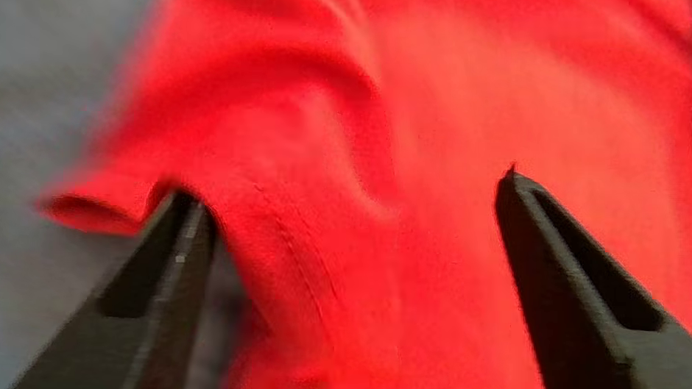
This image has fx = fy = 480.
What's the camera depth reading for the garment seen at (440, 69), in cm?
Maybe 20.7 centimeters.
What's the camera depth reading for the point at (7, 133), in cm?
Maybe 12.2 centimeters.
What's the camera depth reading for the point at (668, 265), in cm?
Maybe 25.0 centimeters.
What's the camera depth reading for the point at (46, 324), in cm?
Maybe 11.9 centimeters.
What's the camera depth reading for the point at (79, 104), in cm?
Maybe 13.2 centimeters.
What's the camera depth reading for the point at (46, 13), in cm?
Maybe 13.2 centimeters.
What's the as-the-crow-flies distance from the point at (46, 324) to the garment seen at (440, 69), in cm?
~17.0 centimeters
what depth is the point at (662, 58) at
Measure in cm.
Somewhere near 26.1 centimeters.
